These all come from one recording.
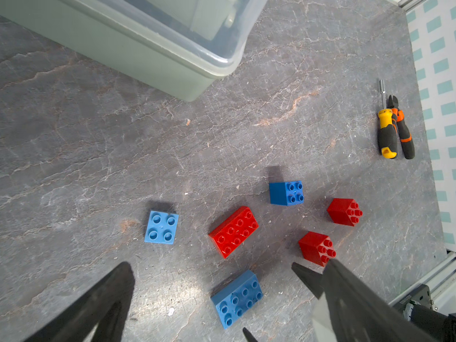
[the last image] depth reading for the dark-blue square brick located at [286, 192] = 10.9 inches
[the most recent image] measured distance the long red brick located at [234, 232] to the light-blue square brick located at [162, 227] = 3.7 inches
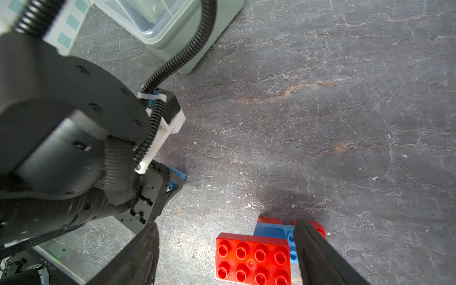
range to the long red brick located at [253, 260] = 5.7 inches
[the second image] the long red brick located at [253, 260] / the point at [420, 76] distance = 13.2 inches
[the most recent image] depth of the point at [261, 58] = 12.4 inches
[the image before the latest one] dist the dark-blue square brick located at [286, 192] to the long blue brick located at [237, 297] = 5.8 inches
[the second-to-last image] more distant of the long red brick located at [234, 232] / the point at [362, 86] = the point at [362, 86]
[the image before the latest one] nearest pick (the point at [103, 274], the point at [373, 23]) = the point at [103, 274]
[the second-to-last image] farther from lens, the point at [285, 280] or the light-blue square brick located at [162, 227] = the point at [285, 280]
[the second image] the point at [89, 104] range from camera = 3.4 inches
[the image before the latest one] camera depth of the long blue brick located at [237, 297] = 9.8 inches
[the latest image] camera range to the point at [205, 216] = 10.9 inches
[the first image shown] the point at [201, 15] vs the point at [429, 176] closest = the point at [201, 15]
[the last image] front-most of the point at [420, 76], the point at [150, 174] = the point at [150, 174]
